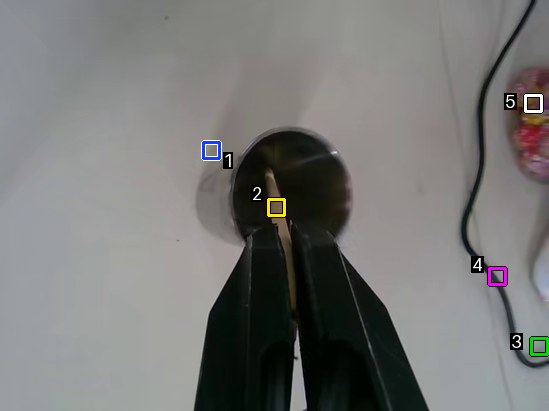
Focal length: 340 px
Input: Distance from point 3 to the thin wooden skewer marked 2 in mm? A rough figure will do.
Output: 433 mm
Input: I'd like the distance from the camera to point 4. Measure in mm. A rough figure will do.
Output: 357 mm
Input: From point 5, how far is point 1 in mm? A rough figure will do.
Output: 339 mm
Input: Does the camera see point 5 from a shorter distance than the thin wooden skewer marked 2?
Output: no
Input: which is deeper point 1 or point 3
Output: point 3
